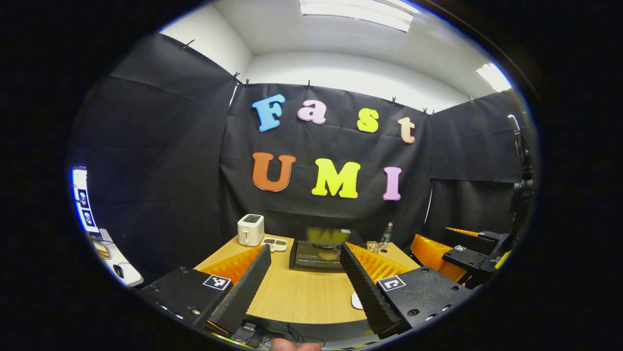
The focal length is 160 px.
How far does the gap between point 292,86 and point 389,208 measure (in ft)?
4.408

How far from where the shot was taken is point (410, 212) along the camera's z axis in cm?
99.6

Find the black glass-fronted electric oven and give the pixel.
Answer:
(319, 251)

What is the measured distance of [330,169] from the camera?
106.6 centimetres

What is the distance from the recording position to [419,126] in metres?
1.041

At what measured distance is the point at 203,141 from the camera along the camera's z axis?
78.7cm

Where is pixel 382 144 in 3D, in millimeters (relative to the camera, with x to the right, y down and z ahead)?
(538, -301, 1055)

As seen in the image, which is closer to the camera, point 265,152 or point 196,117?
point 196,117

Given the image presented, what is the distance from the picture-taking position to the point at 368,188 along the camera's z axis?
41.32 inches

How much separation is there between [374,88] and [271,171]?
120.7 cm

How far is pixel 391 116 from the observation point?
41.71 inches

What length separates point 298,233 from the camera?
68.0cm

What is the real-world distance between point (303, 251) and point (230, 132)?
0.975 meters

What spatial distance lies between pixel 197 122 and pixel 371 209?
135.0 cm

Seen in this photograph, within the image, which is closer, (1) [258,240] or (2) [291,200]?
(1) [258,240]

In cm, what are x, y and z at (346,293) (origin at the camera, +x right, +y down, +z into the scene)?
(14.0, 50.2, 43.6)

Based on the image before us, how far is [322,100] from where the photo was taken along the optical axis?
42.41 inches
